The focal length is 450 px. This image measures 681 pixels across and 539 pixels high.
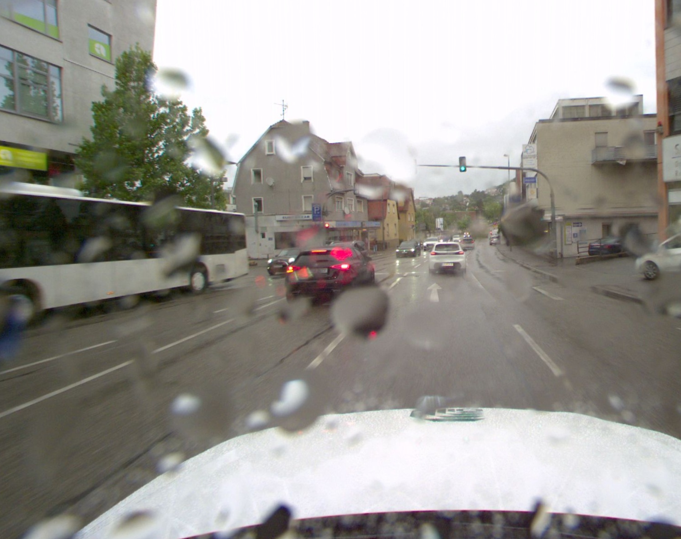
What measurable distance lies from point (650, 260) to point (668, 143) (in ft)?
14.6

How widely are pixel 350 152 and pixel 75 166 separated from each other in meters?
27.8

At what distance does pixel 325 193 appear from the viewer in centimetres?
4459

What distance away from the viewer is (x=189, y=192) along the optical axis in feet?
88.1

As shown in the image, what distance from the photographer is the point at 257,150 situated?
4662 centimetres

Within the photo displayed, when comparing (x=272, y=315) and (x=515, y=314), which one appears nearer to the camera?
(x=515, y=314)

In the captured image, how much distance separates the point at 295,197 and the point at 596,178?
1106 inches

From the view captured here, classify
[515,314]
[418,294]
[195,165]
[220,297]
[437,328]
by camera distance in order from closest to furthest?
[437,328] → [515,314] → [418,294] → [220,297] → [195,165]

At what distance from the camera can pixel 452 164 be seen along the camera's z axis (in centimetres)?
2840

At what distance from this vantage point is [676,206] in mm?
13316

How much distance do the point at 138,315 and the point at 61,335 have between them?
2.06 metres

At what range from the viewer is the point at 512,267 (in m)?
21.4

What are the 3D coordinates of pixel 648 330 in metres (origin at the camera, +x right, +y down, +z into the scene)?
(4.85, 0.99, 6.25)

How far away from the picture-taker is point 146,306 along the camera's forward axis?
544 inches

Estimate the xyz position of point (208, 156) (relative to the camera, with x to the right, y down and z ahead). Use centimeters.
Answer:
(-713, -644, 2737)

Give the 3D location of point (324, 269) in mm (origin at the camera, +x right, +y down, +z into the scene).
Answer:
(-265, -8, 10989)

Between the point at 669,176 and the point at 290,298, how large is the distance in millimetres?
12896

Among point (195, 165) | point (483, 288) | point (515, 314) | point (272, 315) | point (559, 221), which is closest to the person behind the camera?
point (515, 314)

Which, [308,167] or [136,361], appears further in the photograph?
[308,167]

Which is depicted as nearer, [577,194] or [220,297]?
[220,297]

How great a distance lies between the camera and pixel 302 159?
148ft

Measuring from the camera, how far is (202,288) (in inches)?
648

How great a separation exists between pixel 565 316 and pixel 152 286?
1136 centimetres
